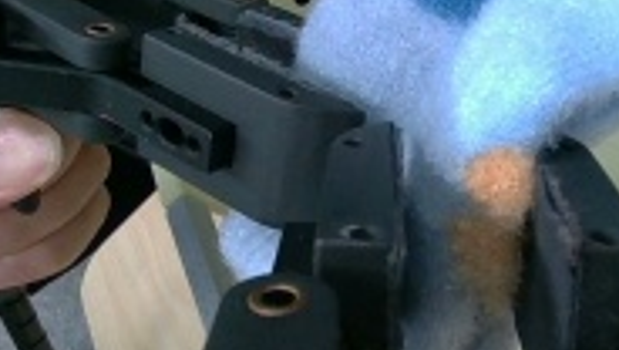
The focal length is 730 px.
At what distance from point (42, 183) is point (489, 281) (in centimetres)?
10.0

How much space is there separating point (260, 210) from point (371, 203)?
0.156ft

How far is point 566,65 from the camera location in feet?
0.284

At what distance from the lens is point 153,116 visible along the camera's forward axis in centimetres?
12.8

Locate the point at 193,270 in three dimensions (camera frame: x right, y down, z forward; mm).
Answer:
(-40, 33, 263)

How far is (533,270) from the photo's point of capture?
0.280 ft

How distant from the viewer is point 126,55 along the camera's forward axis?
129mm

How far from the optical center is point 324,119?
109 mm

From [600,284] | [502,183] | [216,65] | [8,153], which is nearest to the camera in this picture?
[600,284]

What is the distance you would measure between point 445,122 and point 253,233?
0.167 ft

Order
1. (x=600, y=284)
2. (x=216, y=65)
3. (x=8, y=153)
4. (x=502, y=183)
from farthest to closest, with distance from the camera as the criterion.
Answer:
(x=8, y=153) → (x=216, y=65) → (x=502, y=183) → (x=600, y=284)

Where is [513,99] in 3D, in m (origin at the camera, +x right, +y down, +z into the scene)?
(0.025, -0.009, 0.088)

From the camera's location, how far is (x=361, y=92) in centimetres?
12.5

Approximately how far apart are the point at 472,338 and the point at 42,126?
9.6 cm

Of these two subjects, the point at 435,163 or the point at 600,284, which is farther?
the point at 435,163

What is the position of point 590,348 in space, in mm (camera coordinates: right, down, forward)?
(28, 17, 71)

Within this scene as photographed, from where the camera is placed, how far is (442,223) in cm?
9.2

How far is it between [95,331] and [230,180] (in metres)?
0.316

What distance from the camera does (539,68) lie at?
88mm

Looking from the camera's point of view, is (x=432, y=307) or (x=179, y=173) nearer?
(x=432, y=307)

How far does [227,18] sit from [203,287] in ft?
0.400

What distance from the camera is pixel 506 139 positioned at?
0.089 m

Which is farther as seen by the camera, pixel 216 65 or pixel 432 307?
pixel 216 65
